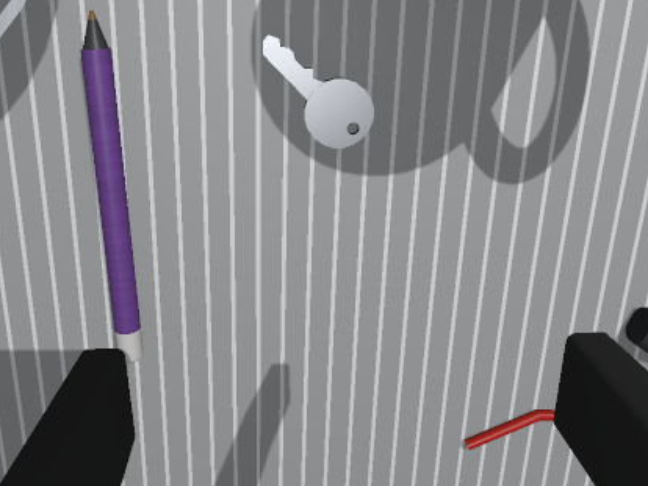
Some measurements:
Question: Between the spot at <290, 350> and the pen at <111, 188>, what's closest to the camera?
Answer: the pen at <111, 188>

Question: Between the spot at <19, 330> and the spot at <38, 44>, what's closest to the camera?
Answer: the spot at <38, 44>

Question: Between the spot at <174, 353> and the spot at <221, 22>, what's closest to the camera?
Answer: the spot at <221, 22>

